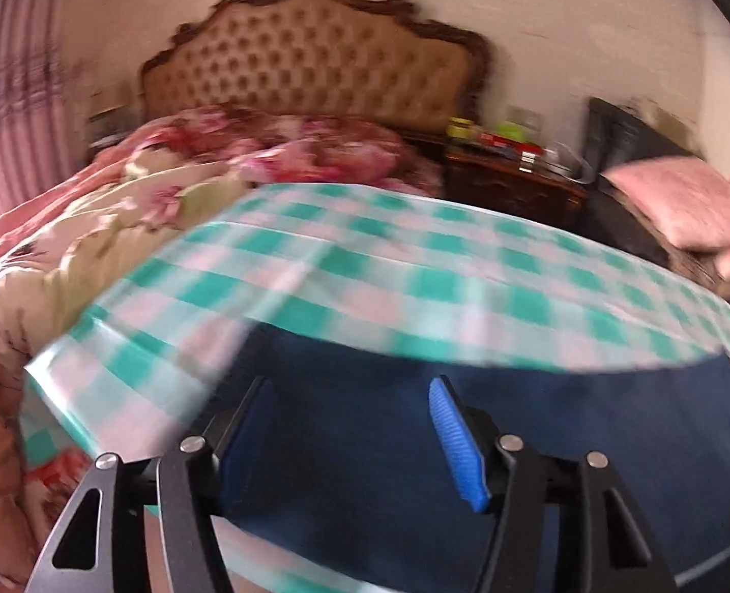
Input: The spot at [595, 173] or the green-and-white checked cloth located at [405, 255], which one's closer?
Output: green-and-white checked cloth located at [405, 255]
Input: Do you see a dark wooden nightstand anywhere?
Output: Yes
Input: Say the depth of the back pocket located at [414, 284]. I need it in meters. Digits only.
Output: Back pocket not visible
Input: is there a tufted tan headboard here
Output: Yes
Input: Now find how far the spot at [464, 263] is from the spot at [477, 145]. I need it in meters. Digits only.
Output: 1.037
